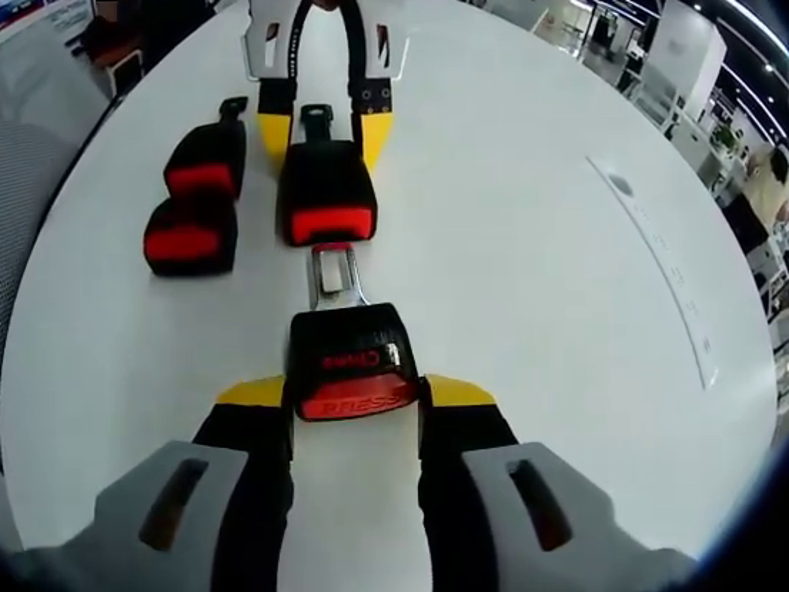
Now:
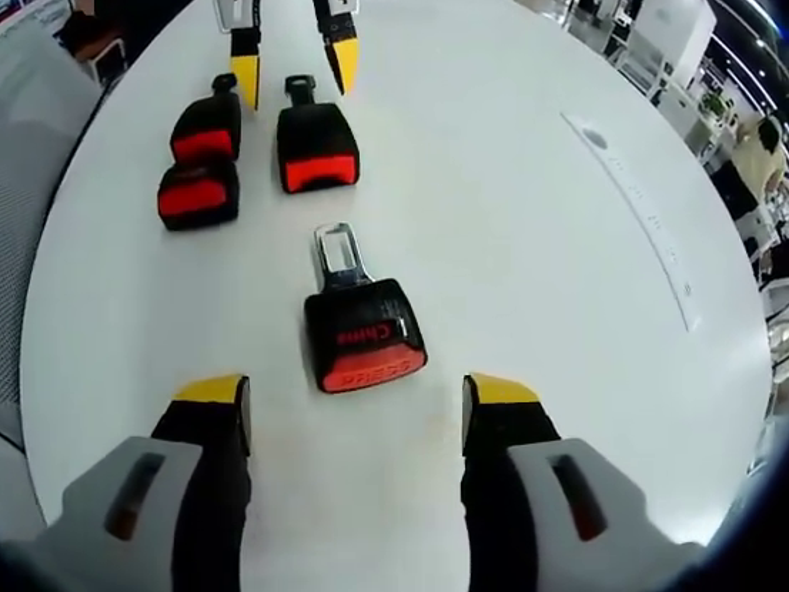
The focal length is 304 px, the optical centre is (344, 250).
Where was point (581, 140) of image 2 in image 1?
[607, 186]
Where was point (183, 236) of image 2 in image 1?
[170, 282]
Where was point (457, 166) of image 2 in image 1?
[484, 220]
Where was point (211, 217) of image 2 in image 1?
[202, 267]
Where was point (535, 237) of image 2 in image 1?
[563, 304]
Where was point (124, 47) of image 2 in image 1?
[143, 57]
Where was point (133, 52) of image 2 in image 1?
[152, 63]
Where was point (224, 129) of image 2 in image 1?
[226, 163]
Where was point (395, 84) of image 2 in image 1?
[418, 121]
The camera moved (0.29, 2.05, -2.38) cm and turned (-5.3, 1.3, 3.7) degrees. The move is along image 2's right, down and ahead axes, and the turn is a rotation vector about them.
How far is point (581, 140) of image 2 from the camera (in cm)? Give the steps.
In image 1: (607, 186)
Lens distortion: too large to triangulate
Estimated depth ≈ 25.6 cm
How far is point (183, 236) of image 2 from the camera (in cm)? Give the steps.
In image 1: (170, 282)
Lens distortion: too large to triangulate
Estimated depth ≈ 17.7 cm
